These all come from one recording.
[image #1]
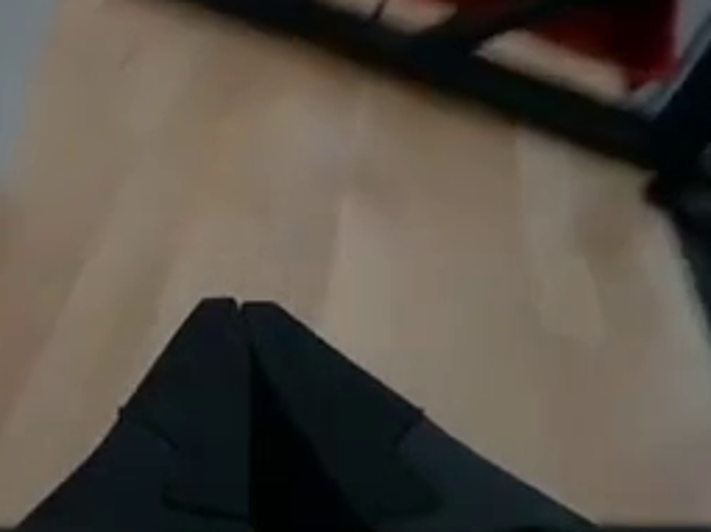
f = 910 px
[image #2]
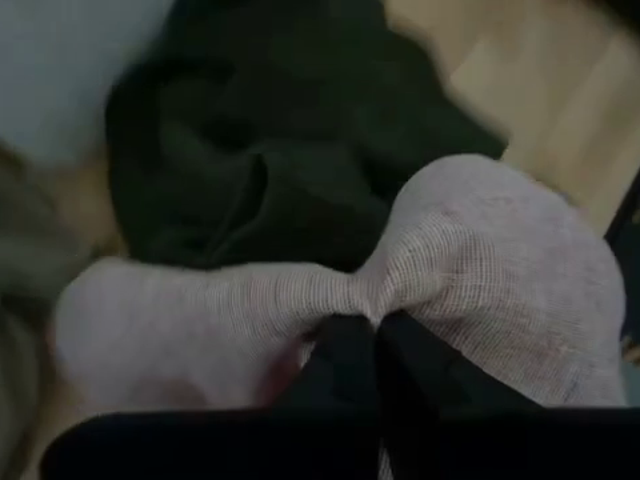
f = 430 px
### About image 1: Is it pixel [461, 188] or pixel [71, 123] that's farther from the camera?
pixel [461, 188]

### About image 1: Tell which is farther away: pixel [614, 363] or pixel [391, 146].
pixel [391, 146]

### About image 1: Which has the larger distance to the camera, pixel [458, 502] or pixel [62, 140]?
pixel [62, 140]

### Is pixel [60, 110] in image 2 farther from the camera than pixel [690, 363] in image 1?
No

